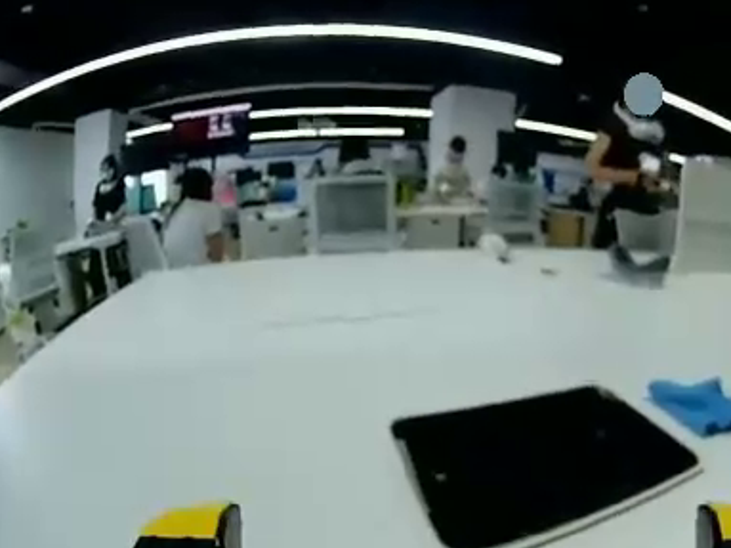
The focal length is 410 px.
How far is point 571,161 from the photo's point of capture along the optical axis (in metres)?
5.04

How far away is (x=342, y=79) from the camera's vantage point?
17.941ft

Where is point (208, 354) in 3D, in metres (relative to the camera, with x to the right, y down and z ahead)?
(-0.214, 0.099, 0.512)

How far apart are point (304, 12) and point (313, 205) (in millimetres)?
2977

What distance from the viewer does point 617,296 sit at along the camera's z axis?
0.72m

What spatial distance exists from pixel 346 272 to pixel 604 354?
2.107 ft

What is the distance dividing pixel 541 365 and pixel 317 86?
6006 mm

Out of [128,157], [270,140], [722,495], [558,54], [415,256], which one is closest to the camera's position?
[722,495]

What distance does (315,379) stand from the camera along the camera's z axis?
43.1 centimetres

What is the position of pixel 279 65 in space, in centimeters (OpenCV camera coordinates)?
(-135.8, -295.6, 520.4)

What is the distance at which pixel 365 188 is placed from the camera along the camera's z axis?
208.0 centimetres

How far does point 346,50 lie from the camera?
5052 mm

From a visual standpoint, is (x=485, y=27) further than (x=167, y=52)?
No

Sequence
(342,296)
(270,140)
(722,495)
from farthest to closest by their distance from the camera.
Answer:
(270,140) > (342,296) > (722,495)

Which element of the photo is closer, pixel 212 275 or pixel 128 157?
pixel 212 275

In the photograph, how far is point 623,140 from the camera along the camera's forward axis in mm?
1386

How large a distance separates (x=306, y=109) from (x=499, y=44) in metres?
3.05

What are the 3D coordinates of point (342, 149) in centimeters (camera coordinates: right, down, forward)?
(-16.1, -74.8, 239.3)

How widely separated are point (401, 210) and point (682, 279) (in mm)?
2366

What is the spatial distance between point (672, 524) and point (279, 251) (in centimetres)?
279.9

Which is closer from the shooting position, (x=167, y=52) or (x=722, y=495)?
(x=722, y=495)

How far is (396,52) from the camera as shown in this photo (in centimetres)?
510.6

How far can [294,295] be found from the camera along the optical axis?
77.5cm
